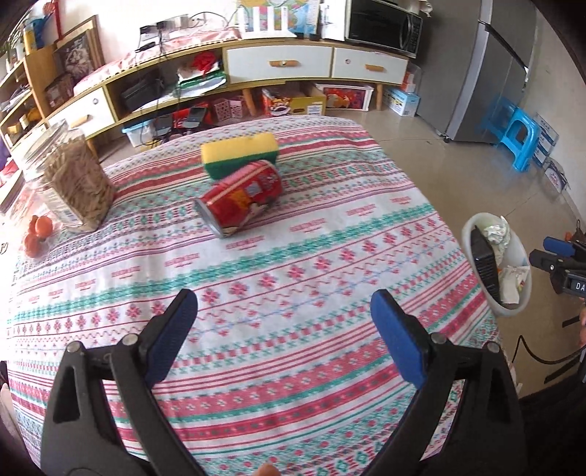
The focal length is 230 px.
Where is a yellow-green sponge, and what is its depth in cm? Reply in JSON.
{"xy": [240, 154], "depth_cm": 23.3}
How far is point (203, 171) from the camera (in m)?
0.294
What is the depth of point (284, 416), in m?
0.135
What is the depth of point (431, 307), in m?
0.185
